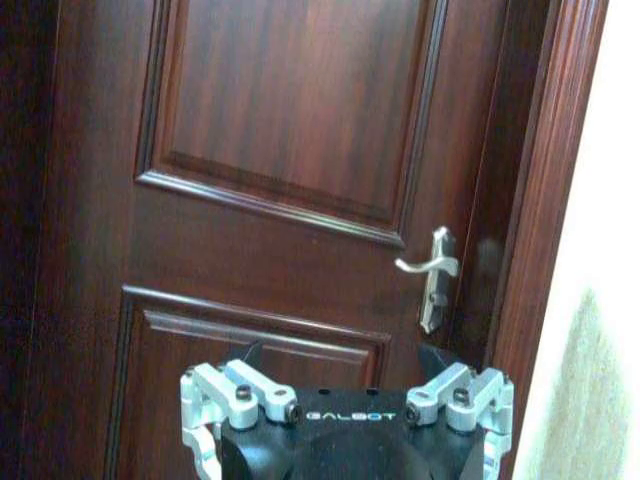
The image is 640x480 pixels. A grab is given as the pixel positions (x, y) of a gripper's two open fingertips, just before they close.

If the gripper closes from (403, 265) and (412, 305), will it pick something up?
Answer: No

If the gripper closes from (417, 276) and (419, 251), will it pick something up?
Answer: Yes

